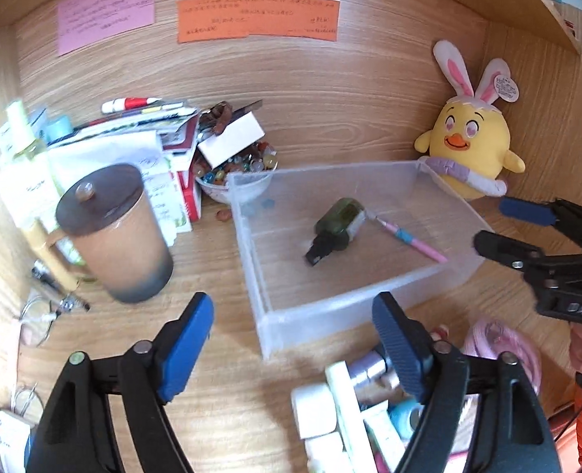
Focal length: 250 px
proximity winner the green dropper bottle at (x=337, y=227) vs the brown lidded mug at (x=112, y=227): the brown lidded mug
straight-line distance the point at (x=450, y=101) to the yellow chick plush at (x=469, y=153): 10.7 cm
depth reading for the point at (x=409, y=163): 29.7 cm
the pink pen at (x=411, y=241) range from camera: 28.4 cm
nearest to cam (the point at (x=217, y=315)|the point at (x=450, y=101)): the point at (x=217, y=315)
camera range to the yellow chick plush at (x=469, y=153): 30.0 cm
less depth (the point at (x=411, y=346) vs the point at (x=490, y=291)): the point at (x=411, y=346)
